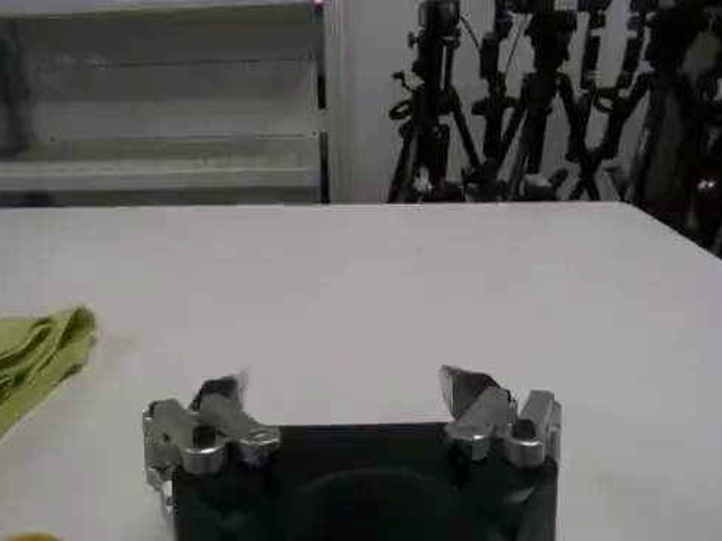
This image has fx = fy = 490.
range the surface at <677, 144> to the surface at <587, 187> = 20.8cm
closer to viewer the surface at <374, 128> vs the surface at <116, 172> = the surface at <116, 172>
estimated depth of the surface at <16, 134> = 135.1cm
